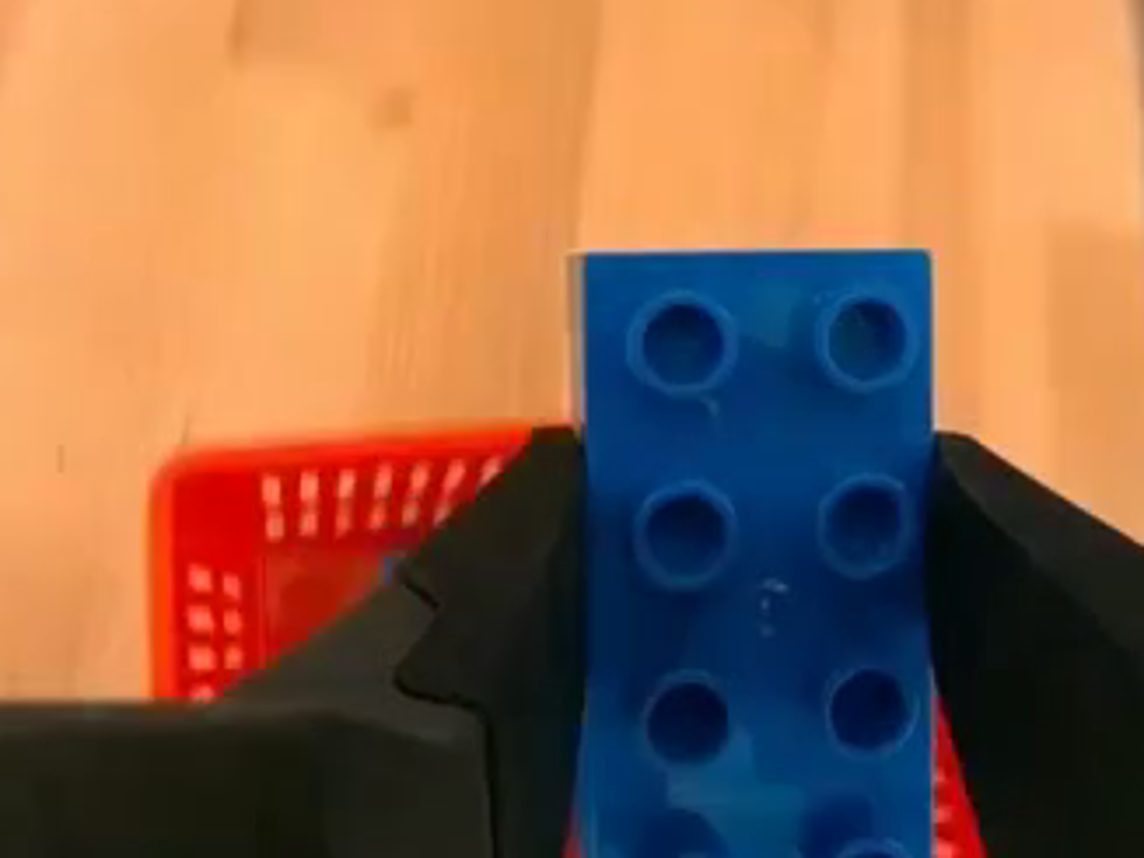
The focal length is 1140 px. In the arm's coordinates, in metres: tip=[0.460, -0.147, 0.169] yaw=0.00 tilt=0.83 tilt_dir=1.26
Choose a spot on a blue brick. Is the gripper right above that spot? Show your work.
Blue brick: pixel (757, 586)
Going straight down, the gripper lands at: (759, 498)
Gap right in the picture ≈ -0.003 m
Gap up in the picture ≈ -0.009 m
Picture right, in the arm's axes = (cos(yaw), sin(yaw)) = (cos(0.00), sin(0.00)) = (1.000, 0.000)
Picture up, in the arm's axes = (-sin(yaw), cos(yaw)) = (0.000, 1.000)
Move = gap right * picture right + gap up * picture up = -0.003 * (1.000, 0.000) + (-0.009) * (0.000, 1.000) = (-0.003, -0.009) m
Target = tip + move = (0.460, -0.147) + (-0.003, -0.009) = (0.457, -0.156) m
Distance to move = sqrt((-0.003)^2 + (-0.009)^2) = 0.009 m
Lined up (within 0.02 m)? 0.009 < 0.02, so yes
